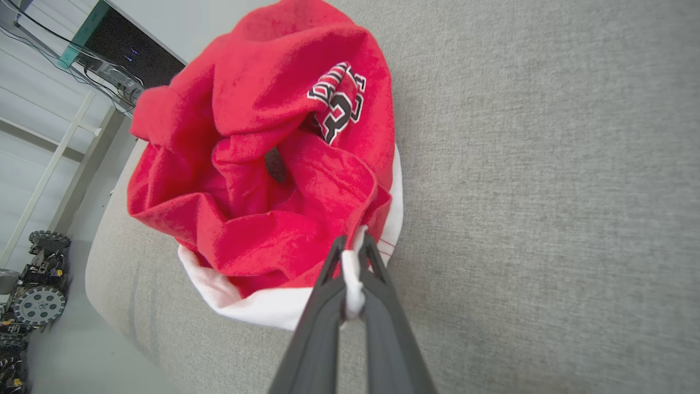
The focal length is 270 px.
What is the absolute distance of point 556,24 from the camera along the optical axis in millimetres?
136

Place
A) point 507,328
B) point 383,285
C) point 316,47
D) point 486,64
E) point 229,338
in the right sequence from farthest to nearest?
point 229,338 → point 486,64 → point 316,47 → point 507,328 → point 383,285

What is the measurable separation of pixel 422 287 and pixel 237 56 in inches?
5.49

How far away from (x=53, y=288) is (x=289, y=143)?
1.999 m

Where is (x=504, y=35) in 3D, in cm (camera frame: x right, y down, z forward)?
(8.8, -10.4, 15.0)

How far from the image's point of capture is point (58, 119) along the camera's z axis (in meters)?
1.742

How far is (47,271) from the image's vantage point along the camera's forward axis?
1.402 meters

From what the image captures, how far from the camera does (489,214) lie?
122 mm

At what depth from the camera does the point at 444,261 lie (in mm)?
126

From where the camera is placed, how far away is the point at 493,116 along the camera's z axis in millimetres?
136

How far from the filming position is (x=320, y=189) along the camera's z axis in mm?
138

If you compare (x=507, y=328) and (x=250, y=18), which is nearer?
(x=507, y=328)

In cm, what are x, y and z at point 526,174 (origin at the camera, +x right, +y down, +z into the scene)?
(7.9, -1.9, 11.9)

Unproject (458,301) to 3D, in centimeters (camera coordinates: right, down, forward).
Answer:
(4.8, 3.7, 11.8)

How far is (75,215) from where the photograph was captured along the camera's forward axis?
178.5cm

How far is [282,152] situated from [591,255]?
14.7 centimetres

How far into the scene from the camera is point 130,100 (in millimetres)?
1503

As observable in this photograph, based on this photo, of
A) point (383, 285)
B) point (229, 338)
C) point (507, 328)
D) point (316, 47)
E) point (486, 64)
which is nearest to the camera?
point (383, 285)

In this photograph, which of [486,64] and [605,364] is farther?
[486,64]

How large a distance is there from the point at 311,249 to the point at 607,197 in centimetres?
12.8

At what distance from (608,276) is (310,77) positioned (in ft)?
0.487

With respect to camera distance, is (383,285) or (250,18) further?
(250,18)

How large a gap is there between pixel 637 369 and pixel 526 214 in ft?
0.207
